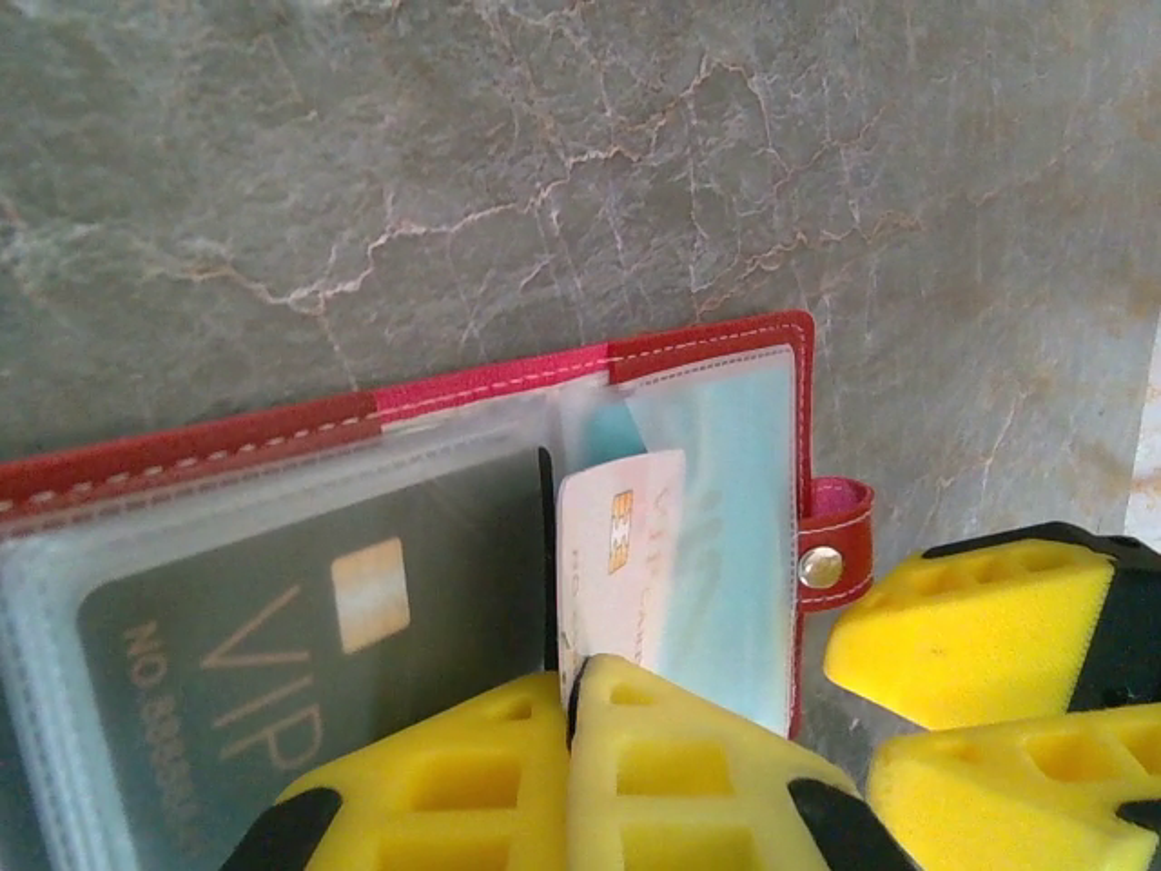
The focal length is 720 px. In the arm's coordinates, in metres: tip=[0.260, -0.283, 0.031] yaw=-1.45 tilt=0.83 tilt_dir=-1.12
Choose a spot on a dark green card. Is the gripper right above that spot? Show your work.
Dark green card: at (236, 636)
Where the gripper would land: (503, 659)
Gap right in the image: about -0.036 m
Gap up in the image: about 0.016 m
Image right, in the arm's axes = (cos(yaw), sin(yaw)) = (cos(-1.45), sin(-1.45)) = (0.121, -0.993)
Image up, in the arm's axes = (-sin(yaw), cos(yaw)) = (0.993, 0.121)
Move = gap right * image right + gap up * image up = -0.036 * (0.121, -0.993) + 0.016 * (0.993, 0.121) = (0.012, 0.038) m
Goal = tip + move = (0.260, -0.283) + (0.012, 0.038) = (0.272, -0.245) m
Distance to move = sqrt(0.012^2 + 0.038^2) = 0.040 m
Lined up (within 0.02 m)? 0.040 >= 0.02, so no
